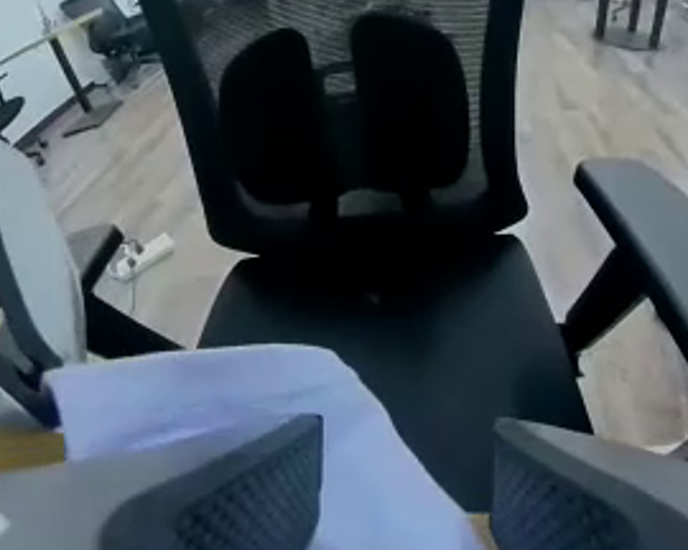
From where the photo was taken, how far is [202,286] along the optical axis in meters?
1.27

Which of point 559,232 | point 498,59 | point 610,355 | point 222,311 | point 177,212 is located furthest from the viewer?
point 177,212

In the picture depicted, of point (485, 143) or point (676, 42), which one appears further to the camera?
point (676, 42)

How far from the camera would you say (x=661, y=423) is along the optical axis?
2.246ft

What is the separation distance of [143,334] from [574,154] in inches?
61.08

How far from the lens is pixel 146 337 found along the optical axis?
0.49 metres

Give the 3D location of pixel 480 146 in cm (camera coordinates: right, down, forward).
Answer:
(17.6, -16.8, 46.3)

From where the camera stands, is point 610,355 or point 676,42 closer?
point 610,355

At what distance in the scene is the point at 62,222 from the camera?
1.77 m

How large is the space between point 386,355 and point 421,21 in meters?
0.41

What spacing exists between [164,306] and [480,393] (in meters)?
1.11

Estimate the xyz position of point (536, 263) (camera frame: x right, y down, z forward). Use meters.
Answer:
(0.563, -0.027, 1.043)

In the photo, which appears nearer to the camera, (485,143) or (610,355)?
(485,143)

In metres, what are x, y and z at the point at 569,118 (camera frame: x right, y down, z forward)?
(1.025, -0.718, 1.487)

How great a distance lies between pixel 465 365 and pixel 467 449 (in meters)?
0.10

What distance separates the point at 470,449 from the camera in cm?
37.5

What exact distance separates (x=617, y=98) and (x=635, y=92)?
151mm

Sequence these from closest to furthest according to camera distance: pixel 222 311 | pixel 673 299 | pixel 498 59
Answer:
pixel 673 299 < pixel 498 59 < pixel 222 311

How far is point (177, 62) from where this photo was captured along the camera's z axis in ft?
1.49

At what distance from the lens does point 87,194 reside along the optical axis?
1.90m

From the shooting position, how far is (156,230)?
60.06 inches

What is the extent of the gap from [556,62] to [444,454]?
2425mm

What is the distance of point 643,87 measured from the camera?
1.56 m
